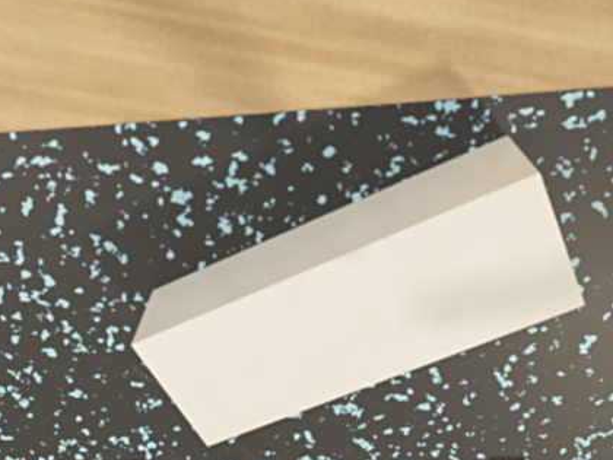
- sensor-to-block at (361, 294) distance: 121 millimetres.
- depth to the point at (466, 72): 123 millimetres.
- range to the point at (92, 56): 122 millimetres.
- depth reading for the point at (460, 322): 124 millimetres.
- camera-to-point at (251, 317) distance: 124 millimetres.
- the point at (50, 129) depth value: 128 millimetres.
